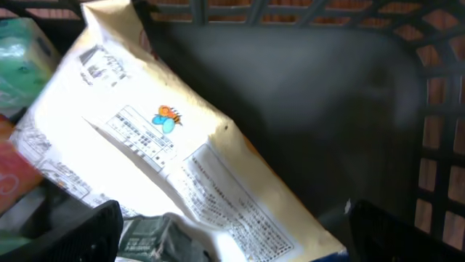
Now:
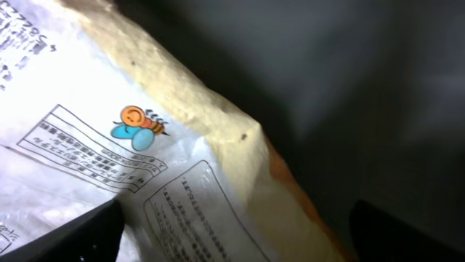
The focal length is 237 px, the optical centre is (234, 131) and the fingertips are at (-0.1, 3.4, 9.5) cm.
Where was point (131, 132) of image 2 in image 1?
[162, 120]
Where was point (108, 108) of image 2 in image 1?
[152, 106]
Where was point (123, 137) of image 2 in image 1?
[158, 123]
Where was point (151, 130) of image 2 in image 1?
[173, 119]
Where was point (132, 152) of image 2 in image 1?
[162, 133]
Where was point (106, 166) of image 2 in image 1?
[145, 142]
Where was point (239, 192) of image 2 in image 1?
[230, 162]
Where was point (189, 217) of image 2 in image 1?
[200, 178]
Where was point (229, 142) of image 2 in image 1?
[219, 130]
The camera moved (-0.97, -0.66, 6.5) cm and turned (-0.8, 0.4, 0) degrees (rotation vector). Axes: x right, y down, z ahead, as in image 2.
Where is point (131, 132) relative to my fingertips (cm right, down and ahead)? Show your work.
Match in image 1: (162, 120)
Lens distortion: small
Corrected for the turn = (162, 120) rotated by (0.8, -0.4, 0) degrees = (160, 117)
Shift in x = 160 - 131 = 29 px
Pixels from centre = 160 - 234 = -74 px
Depth = (focal length * move right - pixels from centre * move ahead) / shift = (237 * (-0.97) - (-74) * 6.5) / 29 = (-229.89 - (-481)) / 29 = 251.11 / 29 = 8.7 cm
Right of the camera = (x - centre x) * depth / focal length = (131 - 234) * 8.7 / 237 = -3.8 cm
Down from the camera = (y - centre y) * depth / focal length = (132 - 131) * 8.7 / 237 = 0.0 cm
From the fingertips = (right, down, depth) - fingertips = (-3.8, 0.0, 8.7) - (-0.1, 3.4, 9.5) = (-3.7, -3.4, -0.8) cm
Is that point where the fingertips would close? no
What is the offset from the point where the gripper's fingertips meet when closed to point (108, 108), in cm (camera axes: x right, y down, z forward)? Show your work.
Match in image 1: (152, 106)
Lens distortion: small
Corrected for the turn = (152, 106) rotated by (0.8, -0.4, 0) degrees = (150, 103)
Shift in x = 150 - 108 = 42 px
Pixels from centre = 150 - 234 = -84 px
Depth = (focal length * move right - pixels from centre * move ahead) / shift = (237 * (-0.97) - (-84) * 6.5) / 42 = (-229.89 - (-546)) / 42 = 316.11 / 42 = 7.5 cm
Right of the camera = (x - centre x) * depth / focal length = (108 - 234) * 7.5 / 237 = -4.0 cm
Down from the camera = (y - centre y) * depth / focal length = (108 - 131) * 7.5 / 237 = -0.7 cm
From the fingertips = (right, down, depth) - fingertips = (-4.0, -0.7, 7.5) - (-0.1, 3.4, 9.5) = (-3.9, -4.1, -2.0) cm
Is that point where the fingertips would close? no
